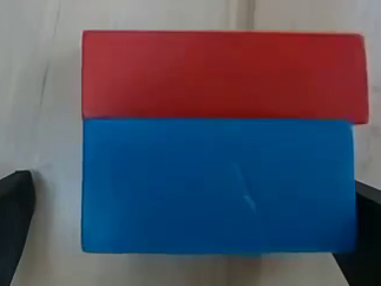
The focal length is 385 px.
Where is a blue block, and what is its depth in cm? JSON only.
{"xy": [218, 186], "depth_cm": 8.3}
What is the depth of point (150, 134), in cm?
8.4
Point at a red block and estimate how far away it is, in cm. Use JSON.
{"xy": [223, 75], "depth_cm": 9.8}
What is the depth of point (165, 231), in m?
0.082
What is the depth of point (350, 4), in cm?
11.9
